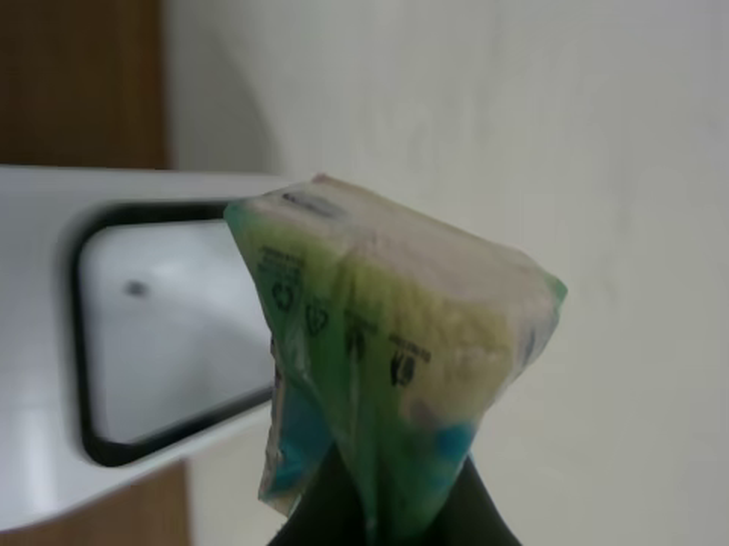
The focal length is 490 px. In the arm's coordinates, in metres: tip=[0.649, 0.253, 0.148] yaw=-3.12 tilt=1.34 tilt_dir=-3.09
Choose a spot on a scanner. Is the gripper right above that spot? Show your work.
Scanner: at (3, 349)
Going straight down, the gripper lands at: (36, 385)
Gap right in the picture: about -0.002 m
Gap up in the picture: about 0.010 m
Picture right, in the arm's axes = (cos(yaw), sin(yaw)) = (cos(-3.12), sin(-3.12)) = (-1.000, -0.022)
Picture up, in the arm's axes = (-sin(yaw), cos(yaw)) = (0.022, -1.000)
Move = gap right * picture right + gap up * picture up = -0.002 * (-1.000, -0.022) + 0.010 * (0.022, -1.000) = (0.002, -0.010) m
Goal = tip + move = (0.649, 0.253) + (0.002, -0.010) = (0.651, 0.243) m
Length of the move = sqrt(0.002^2 + (-0.010)^2) = 0.010 m
Lined up (within 0.02 m)? 0.010 < 0.02, so yes
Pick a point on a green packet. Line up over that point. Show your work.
Green packet: at (391, 357)
Going straight down, the gripper lands at: (36, 385)
Gap right in the picture: about -0.014 m (measured in the arm's xy plane; from this camera angle, the point appears right of the landing spot)
Gap up in the picture: about 0.031 m
Picture right, in the arm's axes = (cos(yaw), sin(yaw)) = (cos(-3.12), sin(-3.12)) = (-1.000, -0.022)
Picture up, in the arm's axes = (-sin(yaw), cos(yaw)) = (0.022, -1.000)
Move = gap right * picture right + gap up * picture up = -0.014 * (-1.000, -0.022) + 0.031 * (0.022, -1.000) = (0.015, -0.031) m
Goal = tip + move = (0.649, 0.253) + (0.015, -0.031) = (0.664, 0.222) m
Length of the move = sqrt(0.015^2 + (-0.031)^2) = 0.034 m
Lined up before moving (within 0.02 m)? 0.034 >= 0.02, so no
